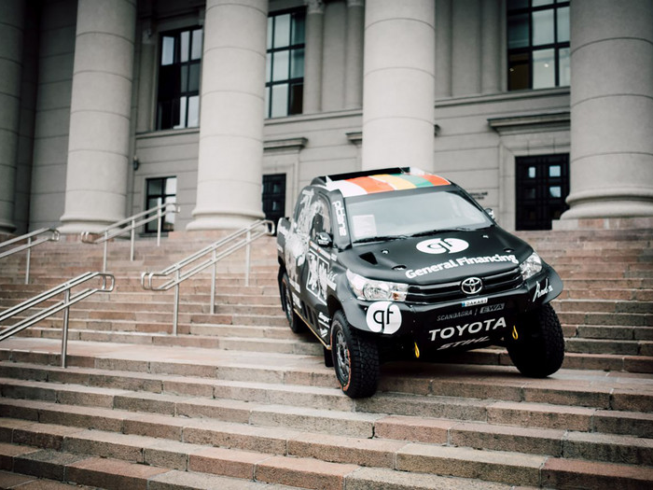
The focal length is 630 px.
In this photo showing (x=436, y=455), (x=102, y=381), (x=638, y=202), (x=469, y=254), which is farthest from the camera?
(x=638, y=202)

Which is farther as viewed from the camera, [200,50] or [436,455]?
[200,50]

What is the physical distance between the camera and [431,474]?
15.9 ft

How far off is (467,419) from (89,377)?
4610 millimetres

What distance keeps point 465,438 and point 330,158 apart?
17114 mm

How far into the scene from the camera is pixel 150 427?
6.16 m

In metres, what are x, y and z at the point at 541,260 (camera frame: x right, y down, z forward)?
(2.11, 0.16, 6.12)

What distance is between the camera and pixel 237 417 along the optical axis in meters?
6.15

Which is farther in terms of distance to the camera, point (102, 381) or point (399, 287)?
point (102, 381)

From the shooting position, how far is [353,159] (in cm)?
2124

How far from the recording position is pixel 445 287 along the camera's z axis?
5.53 meters

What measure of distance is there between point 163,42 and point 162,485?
23189mm

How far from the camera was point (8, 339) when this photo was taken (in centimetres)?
1060

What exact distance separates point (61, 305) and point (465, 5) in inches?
663

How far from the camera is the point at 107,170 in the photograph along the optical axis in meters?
18.9

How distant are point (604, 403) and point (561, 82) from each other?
15.9m

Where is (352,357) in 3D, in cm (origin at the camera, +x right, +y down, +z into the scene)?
(23, 101, 566)

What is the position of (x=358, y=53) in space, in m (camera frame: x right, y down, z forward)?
(1.10, -6.51, 21.34)

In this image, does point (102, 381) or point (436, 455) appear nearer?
point (436, 455)

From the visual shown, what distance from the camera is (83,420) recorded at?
658 centimetres

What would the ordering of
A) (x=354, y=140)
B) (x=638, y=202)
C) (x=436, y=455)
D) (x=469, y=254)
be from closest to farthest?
(x=436, y=455) < (x=469, y=254) < (x=638, y=202) < (x=354, y=140)

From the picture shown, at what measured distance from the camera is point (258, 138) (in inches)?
665

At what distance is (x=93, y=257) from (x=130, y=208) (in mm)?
9581
